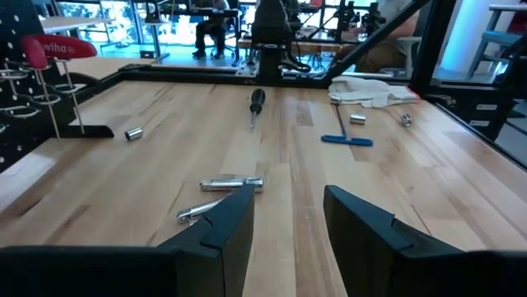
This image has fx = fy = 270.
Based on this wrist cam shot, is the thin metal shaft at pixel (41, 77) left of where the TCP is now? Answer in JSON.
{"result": true}

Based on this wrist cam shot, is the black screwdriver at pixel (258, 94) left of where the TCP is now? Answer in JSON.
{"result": true}

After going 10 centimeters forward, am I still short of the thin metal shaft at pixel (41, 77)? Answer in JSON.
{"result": true}

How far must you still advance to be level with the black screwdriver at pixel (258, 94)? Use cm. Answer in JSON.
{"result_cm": 43.8}

